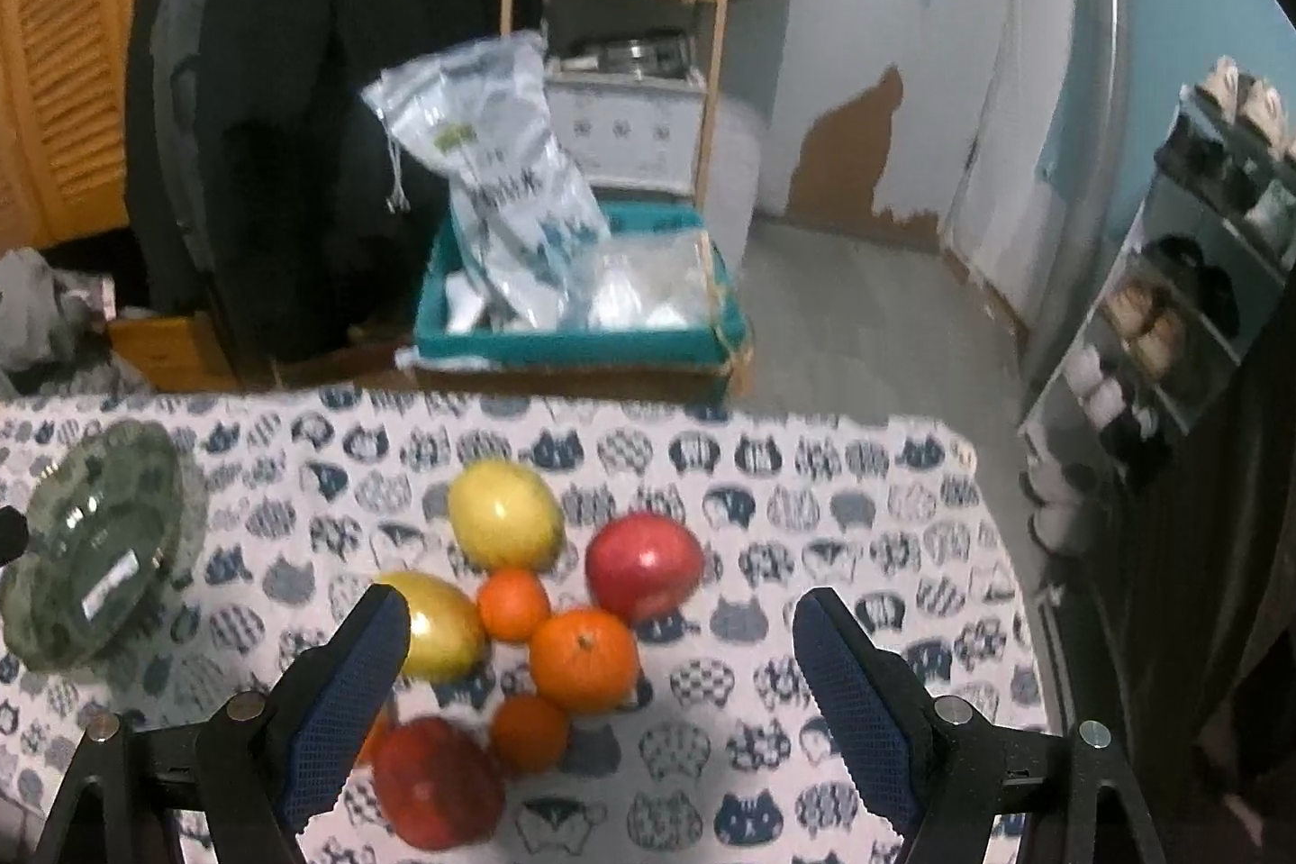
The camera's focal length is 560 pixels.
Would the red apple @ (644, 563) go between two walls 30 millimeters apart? no
